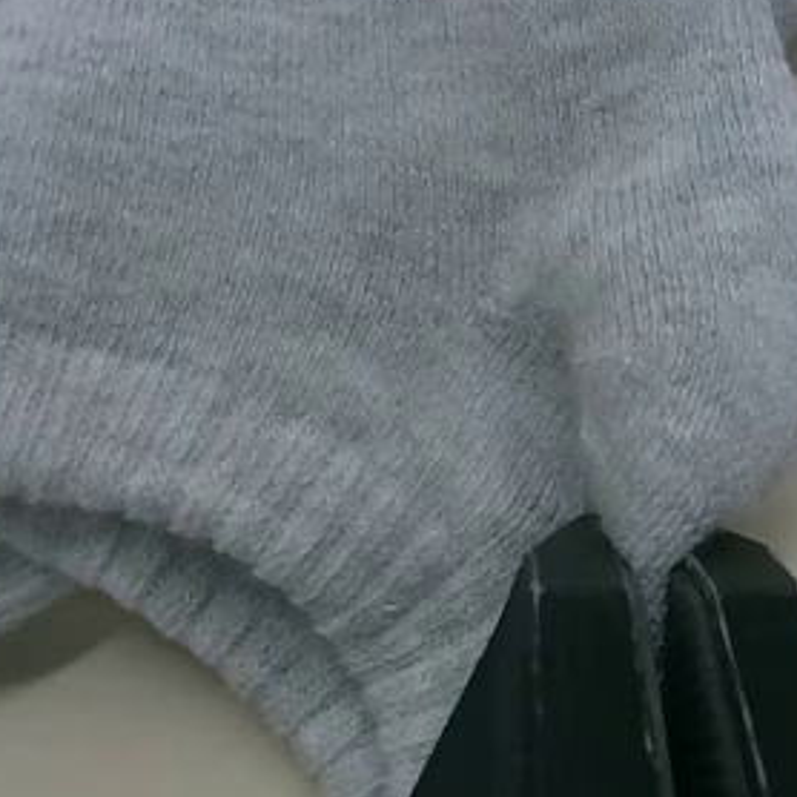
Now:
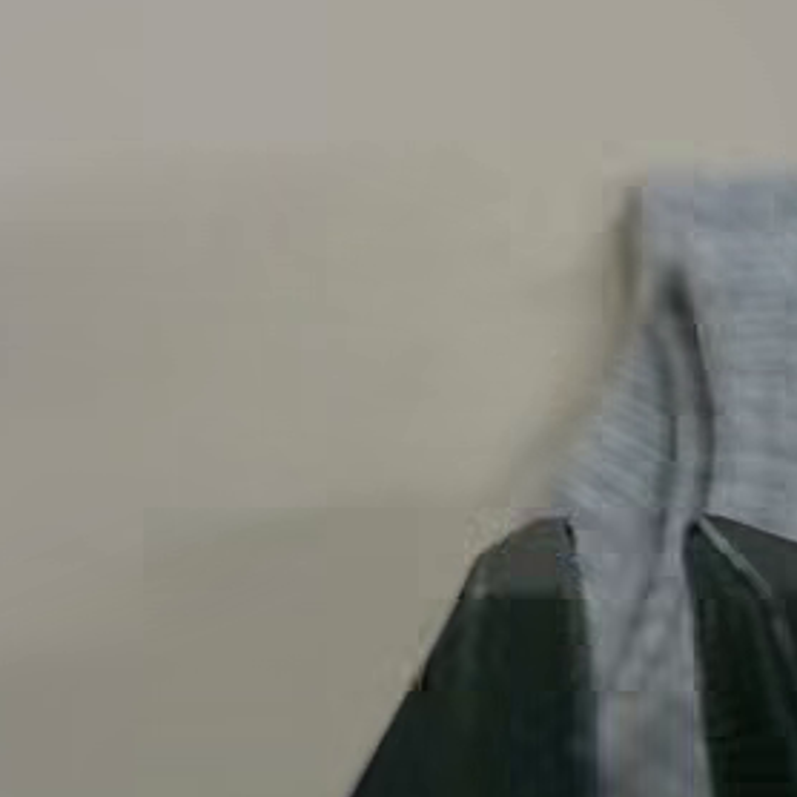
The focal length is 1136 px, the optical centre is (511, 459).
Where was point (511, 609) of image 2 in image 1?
on the gripper
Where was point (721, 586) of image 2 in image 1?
on the gripper
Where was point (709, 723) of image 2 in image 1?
on the gripper
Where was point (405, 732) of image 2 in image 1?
on the gripper
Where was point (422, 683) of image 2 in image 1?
on the gripper
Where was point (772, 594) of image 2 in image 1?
on the gripper
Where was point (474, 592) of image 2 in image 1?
on the gripper
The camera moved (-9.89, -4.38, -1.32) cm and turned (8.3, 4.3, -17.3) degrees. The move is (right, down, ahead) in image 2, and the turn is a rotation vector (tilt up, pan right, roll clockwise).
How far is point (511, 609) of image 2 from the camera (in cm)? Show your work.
In image 1: it moves with the camera, so can't triangulate
Depth ≈ 7.5 cm
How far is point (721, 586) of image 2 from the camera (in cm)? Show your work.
In image 1: it moves with the camera, so can't triangulate
Depth ≈ 8.3 cm
